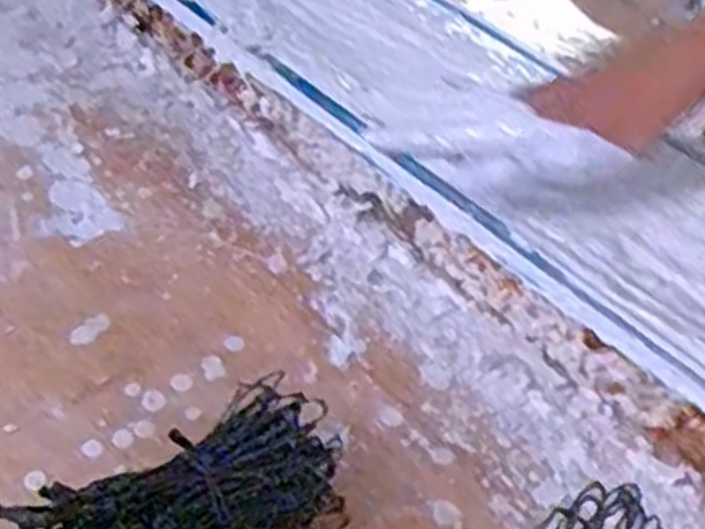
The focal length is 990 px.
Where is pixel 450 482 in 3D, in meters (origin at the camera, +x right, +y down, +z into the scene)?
(0.051, 0.114, 0.519)

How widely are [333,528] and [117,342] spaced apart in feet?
0.55

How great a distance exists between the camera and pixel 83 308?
56.8 cm

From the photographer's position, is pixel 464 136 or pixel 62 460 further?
pixel 464 136

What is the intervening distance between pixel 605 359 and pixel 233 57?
327 mm

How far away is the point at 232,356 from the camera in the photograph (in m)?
0.56

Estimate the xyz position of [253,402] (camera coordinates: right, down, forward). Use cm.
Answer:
(-4.9, 6.7, 47.9)

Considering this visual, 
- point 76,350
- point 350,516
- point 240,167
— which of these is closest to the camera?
point 350,516

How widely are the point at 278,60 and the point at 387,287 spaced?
0.614 ft

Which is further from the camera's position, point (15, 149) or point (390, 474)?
point (15, 149)

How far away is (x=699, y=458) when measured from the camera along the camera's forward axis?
54.9cm

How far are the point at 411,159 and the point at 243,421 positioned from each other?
23.8cm

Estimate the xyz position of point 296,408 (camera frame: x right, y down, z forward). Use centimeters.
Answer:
(-2.7, 7.0, 47.7)

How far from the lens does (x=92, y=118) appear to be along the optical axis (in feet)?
2.34

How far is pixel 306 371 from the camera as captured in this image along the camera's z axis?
1.839 feet

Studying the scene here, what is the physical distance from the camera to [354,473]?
0.51 meters

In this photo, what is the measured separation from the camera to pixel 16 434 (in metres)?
0.50

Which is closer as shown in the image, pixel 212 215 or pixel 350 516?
pixel 350 516

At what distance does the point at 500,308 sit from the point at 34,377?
27.8cm

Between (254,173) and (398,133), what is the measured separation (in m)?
0.10

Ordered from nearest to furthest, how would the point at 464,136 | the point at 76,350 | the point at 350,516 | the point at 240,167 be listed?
the point at 350,516
the point at 76,350
the point at 464,136
the point at 240,167

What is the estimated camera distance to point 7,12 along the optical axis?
796 millimetres

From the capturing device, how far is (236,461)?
1.472 ft
